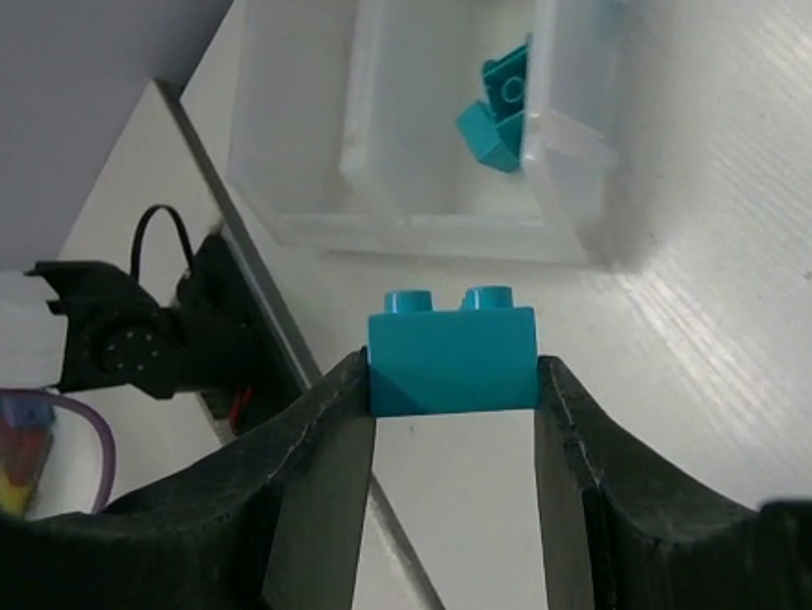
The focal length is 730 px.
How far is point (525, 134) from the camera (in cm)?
32.2
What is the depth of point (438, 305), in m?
0.450
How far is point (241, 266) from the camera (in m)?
0.568
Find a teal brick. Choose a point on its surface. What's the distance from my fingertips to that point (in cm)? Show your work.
Where the fingertips would meet: pixel (455, 370), depth ≈ 14.9 cm
Teal brick: pixel (453, 356), depth ≈ 13.4 cm
Forward = object depth - fingertip depth = 13.4 - 14.9 = -1.5 cm
Right of the fingertips ≈ 0.0 cm
Down from the fingertips ≈ -0.4 cm
Straight-line distance = √(forward² + right² + down²) = √((-1.5)² + 0.0² + (-0.4)²) = 1.6 cm
